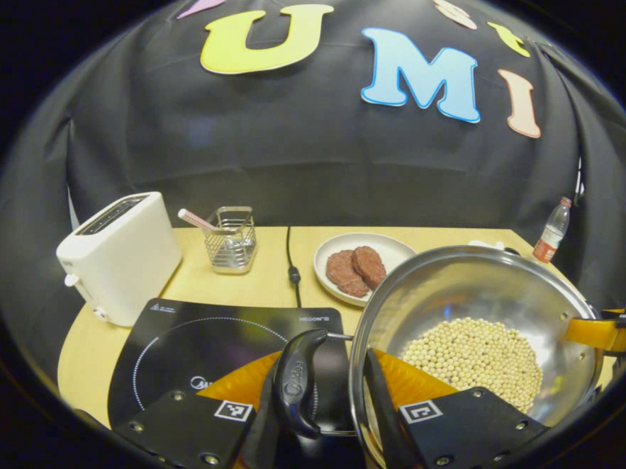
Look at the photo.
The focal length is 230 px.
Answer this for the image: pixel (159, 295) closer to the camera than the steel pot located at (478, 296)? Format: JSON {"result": false}
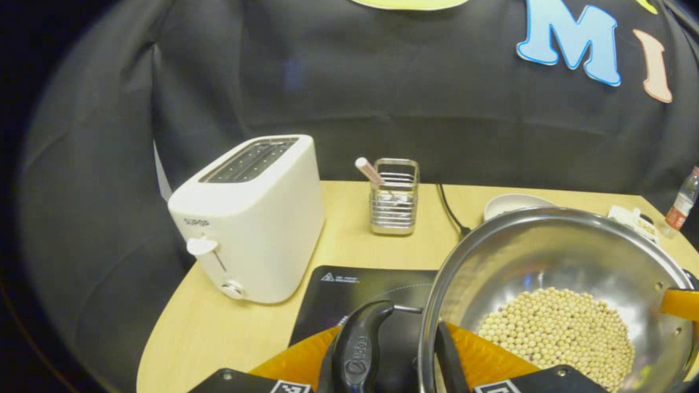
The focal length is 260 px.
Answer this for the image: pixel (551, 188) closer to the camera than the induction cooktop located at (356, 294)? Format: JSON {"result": false}
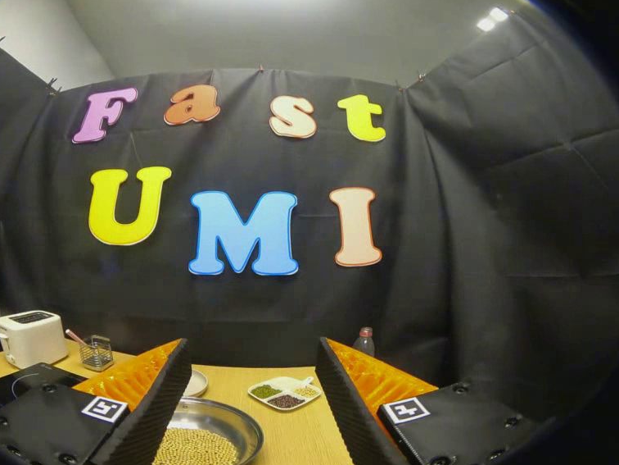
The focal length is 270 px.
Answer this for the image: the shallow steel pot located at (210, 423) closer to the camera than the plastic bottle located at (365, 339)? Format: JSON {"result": true}
